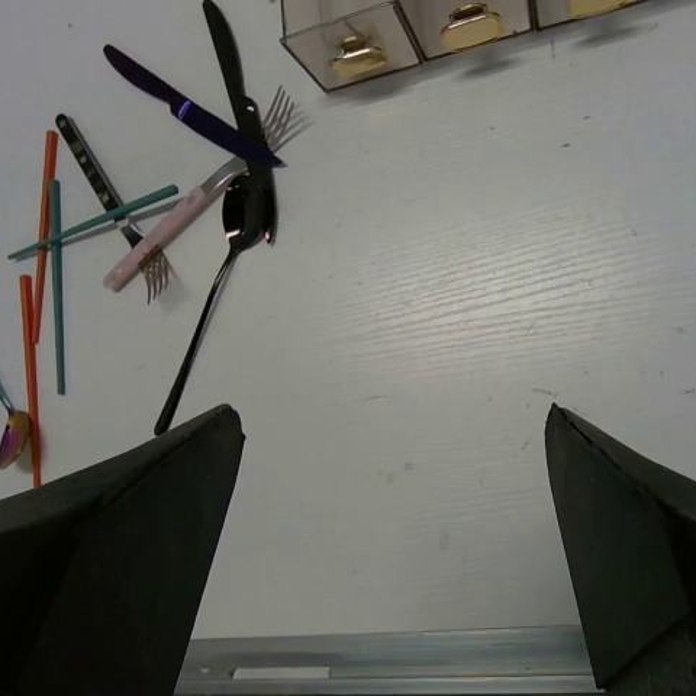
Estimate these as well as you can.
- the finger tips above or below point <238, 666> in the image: Above.
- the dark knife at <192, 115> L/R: Left.
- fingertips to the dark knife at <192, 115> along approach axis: 35 centimeters.
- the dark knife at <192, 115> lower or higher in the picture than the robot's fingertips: Higher.
